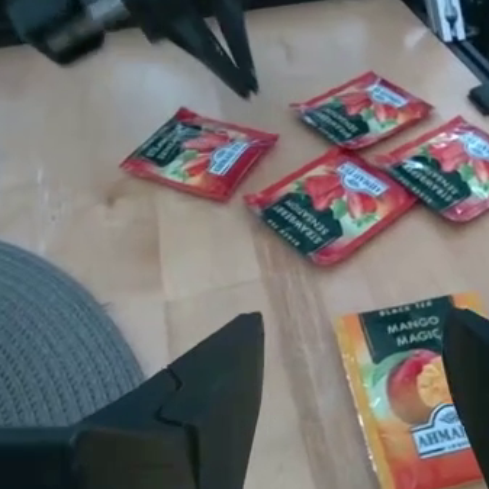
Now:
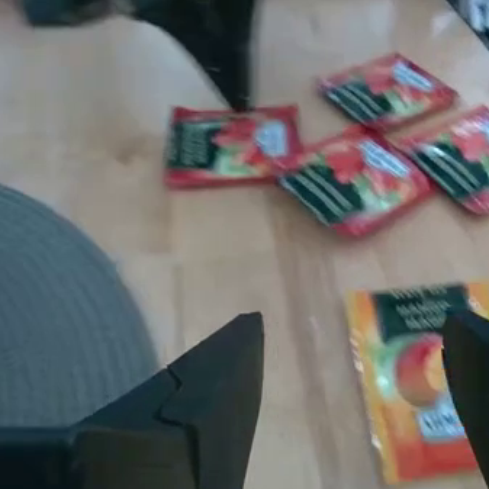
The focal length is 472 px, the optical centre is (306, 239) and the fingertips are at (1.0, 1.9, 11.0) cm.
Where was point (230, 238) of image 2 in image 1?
[217, 272]
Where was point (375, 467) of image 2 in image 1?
out of view
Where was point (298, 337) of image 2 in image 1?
[289, 364]
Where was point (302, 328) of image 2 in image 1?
[293, 355]
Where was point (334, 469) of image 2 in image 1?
out of view
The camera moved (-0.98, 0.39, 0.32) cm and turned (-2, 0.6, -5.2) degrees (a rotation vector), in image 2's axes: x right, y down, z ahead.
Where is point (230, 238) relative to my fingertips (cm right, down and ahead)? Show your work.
Same point in image 1: (217, 272)
Lens distortion: small
With the camera's turn undone = (217, 272) rotated by (2, -0.6, 5.2) degrees = (210, 247)
Shift in x = 210 - 230 = -20 px
Pixels from centre = 210 - 306 = -96 px
Depth = (focal length * move right - pixels from centre * move ahead) / shift = (472 * (-0.98) - (-96) * 0.32) / (-20) = (-462.56 - (-30.72)) / (-20) = -431.84 / (-20) = 21.6 cm
Right of the camera = (x - centre x) * depth / focal length = (230 - 306) * 21.6 / 472 = -3.5 cm
Down from the camera = (y - centre y) * depth / focal length = (238 - 239) * 21.6 / 472 = 0.0 cm
Offset = (right, down, depth) - fingertips = (-3.5, 0.0, 21.6) - (1.0, 1.9, 11.0) = (-4.5, -1.9, 10.6) cm
Would closing now pinch that exact spot? no
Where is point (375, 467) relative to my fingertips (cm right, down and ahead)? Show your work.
Same point in image 1: out of view, so can't triangulate
Depth ~ 16.2 cm
Right of the camera = (x - centre x) * depth / focal length = (375 - 306) * 16.2 / 472 = 2.4 cm
Down from the camera = (y - centre y) * depth / focal length = (467 - 239) * 16.2 / 472 = 7.8 cm
Offset = (right, down, depth) - fingertips = (2.4, 7.8, 16.2) - (1.0, 1.9, 11.0) = (1.4, 5.9, 5.2) cm
Would closing now pinch that exact spot? no
